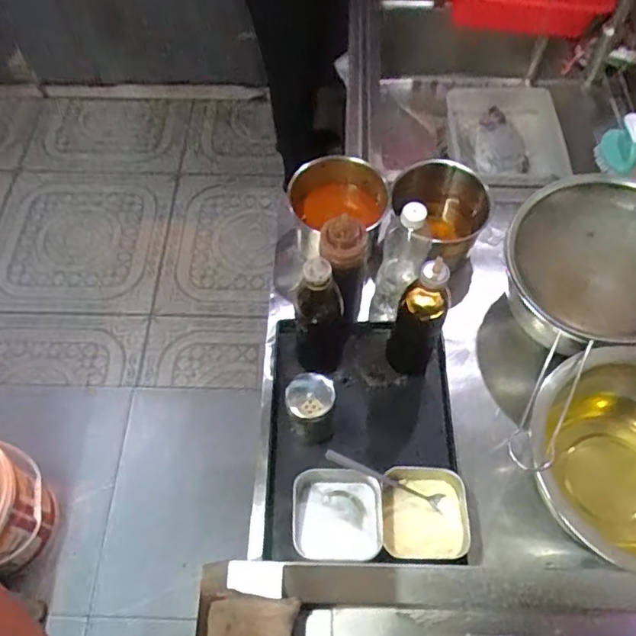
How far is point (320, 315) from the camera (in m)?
0.715
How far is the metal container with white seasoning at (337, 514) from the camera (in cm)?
71.7
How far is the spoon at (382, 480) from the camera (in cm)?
72.1
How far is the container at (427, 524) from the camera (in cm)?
72.0
